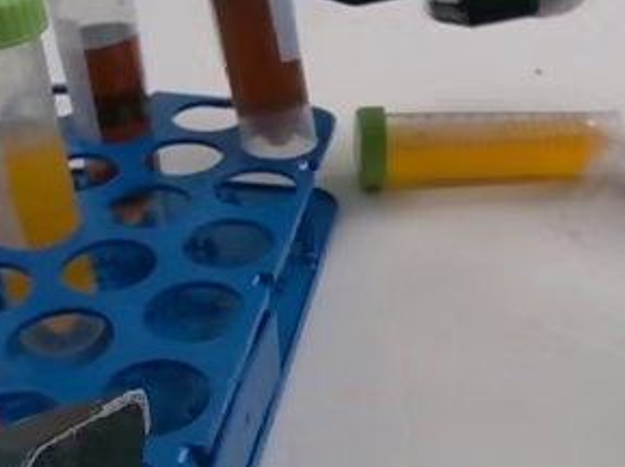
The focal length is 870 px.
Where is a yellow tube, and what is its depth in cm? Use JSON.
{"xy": [485, 150], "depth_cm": 37.3}
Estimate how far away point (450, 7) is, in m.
0.296
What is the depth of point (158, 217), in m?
0.282
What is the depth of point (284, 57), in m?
0.290
